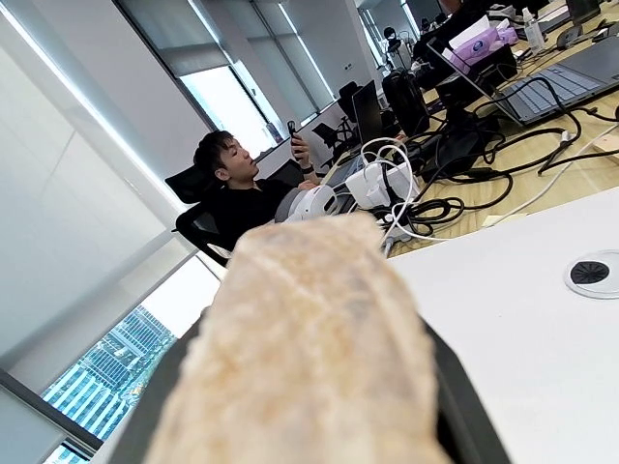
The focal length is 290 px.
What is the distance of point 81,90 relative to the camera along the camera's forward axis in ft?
4.763

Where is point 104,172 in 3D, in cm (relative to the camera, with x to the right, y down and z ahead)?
(-110.1, -41.0, 158.3)

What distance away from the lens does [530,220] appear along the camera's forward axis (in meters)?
0.343

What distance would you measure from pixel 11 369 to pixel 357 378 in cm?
162.9

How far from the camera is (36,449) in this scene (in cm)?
107.1

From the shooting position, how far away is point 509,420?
202 mm

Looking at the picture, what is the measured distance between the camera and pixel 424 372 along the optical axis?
0.063m

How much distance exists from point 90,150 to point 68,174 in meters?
0.189

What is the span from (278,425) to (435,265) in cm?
36.9

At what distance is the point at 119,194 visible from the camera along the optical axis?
1610 mm

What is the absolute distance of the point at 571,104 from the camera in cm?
51.0

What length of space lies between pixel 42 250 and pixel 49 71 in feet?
2.942

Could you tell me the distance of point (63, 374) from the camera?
1238 millimetres

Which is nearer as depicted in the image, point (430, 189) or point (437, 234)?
point (437, 234)

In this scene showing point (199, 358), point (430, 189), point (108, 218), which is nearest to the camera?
point (199, 358)

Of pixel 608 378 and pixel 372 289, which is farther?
pixel 608 378

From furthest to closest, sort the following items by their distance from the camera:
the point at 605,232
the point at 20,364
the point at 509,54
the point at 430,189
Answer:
the point at 20,364
the point at 509,54
the point at 430,189
the point at 605,232

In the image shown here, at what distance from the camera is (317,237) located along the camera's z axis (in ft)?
0.319

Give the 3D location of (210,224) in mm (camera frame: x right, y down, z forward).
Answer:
(-438, -105, 1294)

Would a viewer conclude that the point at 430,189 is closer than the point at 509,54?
Yes

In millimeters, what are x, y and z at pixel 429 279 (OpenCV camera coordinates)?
(150, 39, 365)

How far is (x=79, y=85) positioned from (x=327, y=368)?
1965mm

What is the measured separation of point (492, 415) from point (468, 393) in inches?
7.87
